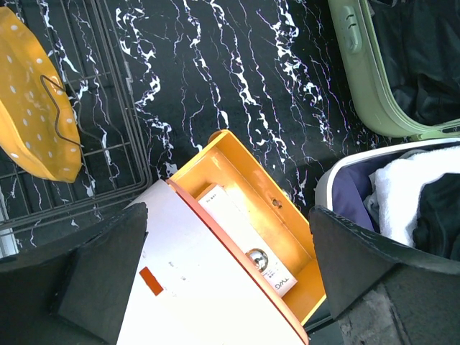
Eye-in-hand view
To center on the yellow dotted dish at [31, 125], the arm must translate left.
Along the camera's viewing axis, the yellow dotted dish at [31, 125] is 30.4 cm out.
